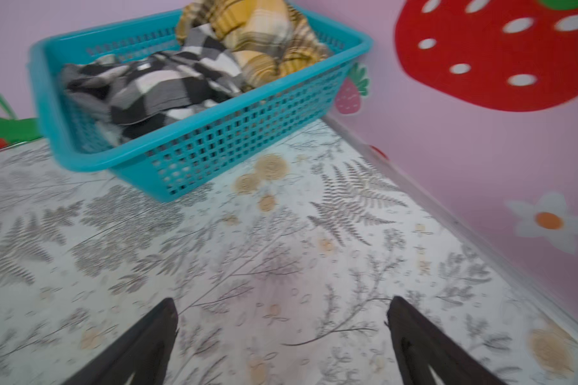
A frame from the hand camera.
Camera view: the fabric at x=139, y=95 left or right of the gripper?
left
Camera view: the teal basket at x=169, y=161 left or right of the gripper?
left
If the hand keeps moving straight where it points, how far until the fingertips are level with the teal basket at x=169, y=161, in m? Leave out the unit.
0.134
Based on the wrist camera, what up or down move of the end effector aligns it with the teal basket at x=169, y=161, in m? Leave out the unit. Use signs: + is down.
-0.016
How far forward, along the gripper's axis, is the fabric at x=139, y=95 from the tips of the jaws, in m? Leave out the unit.
0.163
